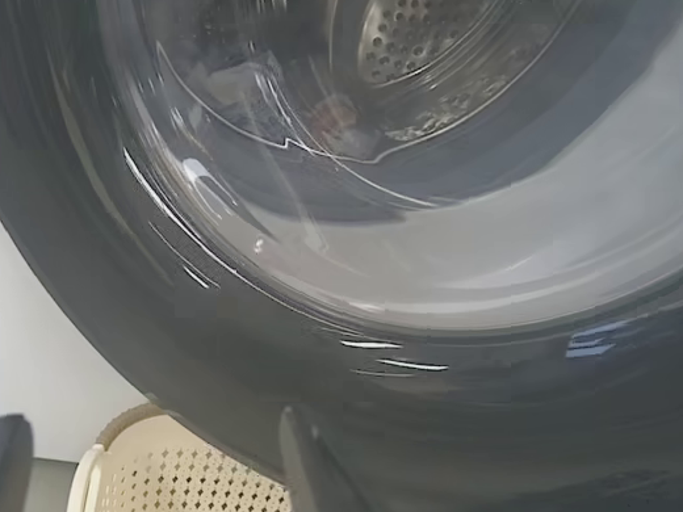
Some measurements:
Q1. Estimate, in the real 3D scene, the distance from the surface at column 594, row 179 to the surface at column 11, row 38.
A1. 354 mm

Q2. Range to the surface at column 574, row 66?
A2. 409 mm

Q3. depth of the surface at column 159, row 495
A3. 506 mm

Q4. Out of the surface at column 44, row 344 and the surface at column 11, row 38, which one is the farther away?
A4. The surface at column 44, row 344

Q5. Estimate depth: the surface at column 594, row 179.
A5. 454 mm

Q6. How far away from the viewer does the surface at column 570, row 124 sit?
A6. 429 mm

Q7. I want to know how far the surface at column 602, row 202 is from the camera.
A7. 462 mm

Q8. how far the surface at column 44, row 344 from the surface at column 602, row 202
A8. 390 mm

